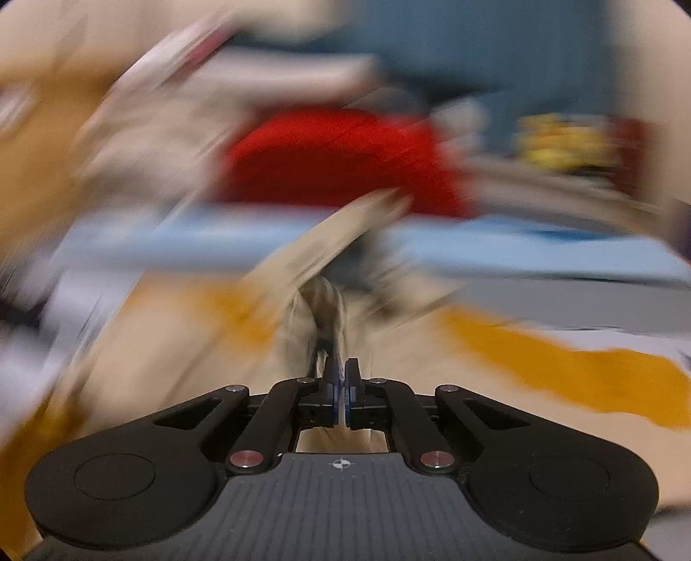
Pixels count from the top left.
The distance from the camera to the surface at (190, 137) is 73.2 centimetres.
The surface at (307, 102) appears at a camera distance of 70.6 centimetres.
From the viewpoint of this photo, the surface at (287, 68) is 72.8 centimetres away.
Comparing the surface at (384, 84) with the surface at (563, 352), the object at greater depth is the surface at (384, 84).
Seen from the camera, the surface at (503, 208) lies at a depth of 101.1 centimetres.
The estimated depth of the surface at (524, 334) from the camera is 40.3 centimetres.
